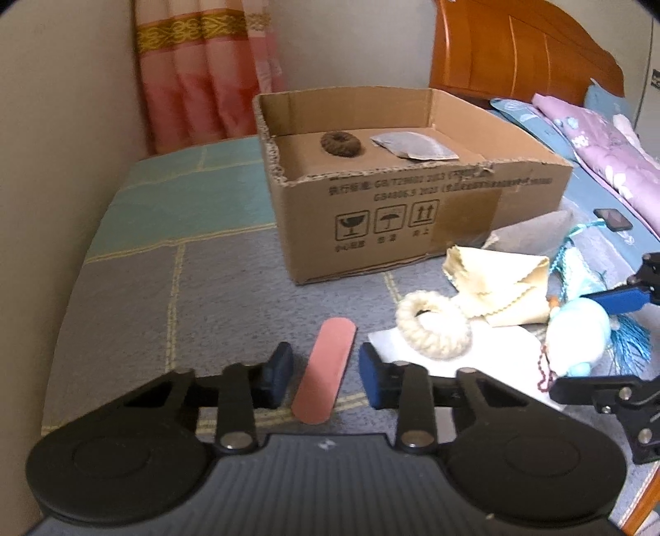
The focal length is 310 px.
Q1. I'd like the distance from the camera to the grey pouch at <414, 146>. No need to be exact.
A1. 29 centimeters

Q2. Which has the larger distance to the camera, the pink strip at <324, 371> or the spot at <326, 103>?
A2. the spot at <326, 103>

Q3. Does the brown scrunchie at <341, 143> lie farther from the camera than the pink curtain at <206, 70>? (Y/N)
A3. N

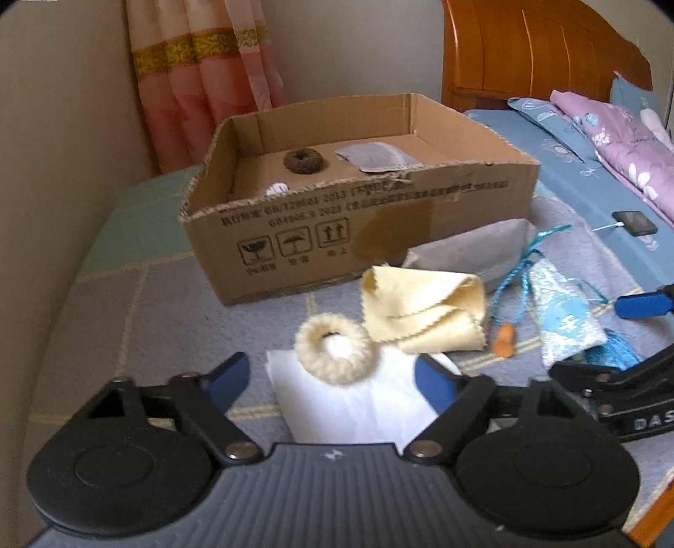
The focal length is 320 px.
Q4. I'd like the distance from the camera to the white cloth at <358, 409>. No need to be exact.
A4. 16 centimeters

Q5. Which has the larger distance to the camera, the spot at <488, 252> or the spot at <487, 156>?
A5. the spot at <487, 156>

Q6. Does the box at <358, 227> lie farther from the camera than the spot at <162, 142>? (Y/N)
A6. N

